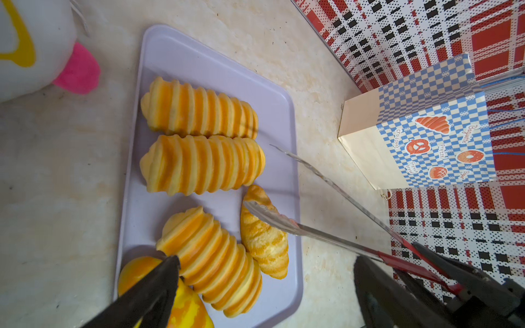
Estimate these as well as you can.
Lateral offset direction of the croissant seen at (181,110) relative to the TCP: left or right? left
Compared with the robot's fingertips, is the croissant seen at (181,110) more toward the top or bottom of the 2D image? top
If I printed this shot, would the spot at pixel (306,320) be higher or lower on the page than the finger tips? lower
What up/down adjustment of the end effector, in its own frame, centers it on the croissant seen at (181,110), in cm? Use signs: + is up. 5
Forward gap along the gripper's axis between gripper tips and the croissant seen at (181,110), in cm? 14
